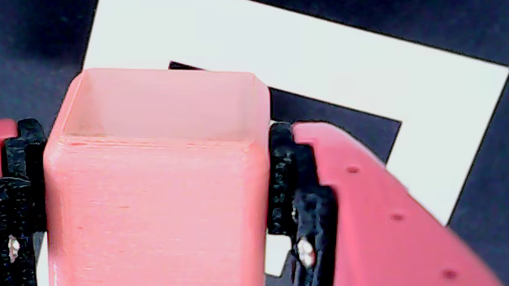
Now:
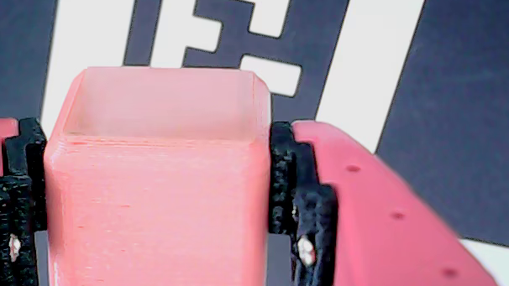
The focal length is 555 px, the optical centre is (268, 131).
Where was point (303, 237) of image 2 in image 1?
on the gripper
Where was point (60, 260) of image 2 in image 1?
moved
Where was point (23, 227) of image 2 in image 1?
on the gripper
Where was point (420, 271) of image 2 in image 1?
on the gripper
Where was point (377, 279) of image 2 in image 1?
on the gripper
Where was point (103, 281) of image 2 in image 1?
moved
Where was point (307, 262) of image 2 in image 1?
on the gripper
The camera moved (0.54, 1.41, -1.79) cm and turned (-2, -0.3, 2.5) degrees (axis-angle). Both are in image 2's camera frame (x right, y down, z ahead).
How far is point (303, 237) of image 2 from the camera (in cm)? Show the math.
In image 1: it moves with the camera, so can't triangulate
Depth by eye ≈ 10.0 cm
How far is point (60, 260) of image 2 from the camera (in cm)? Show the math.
In image 1: it moved, so can't triangulate
Depth by eye ≈ 11.4 cm
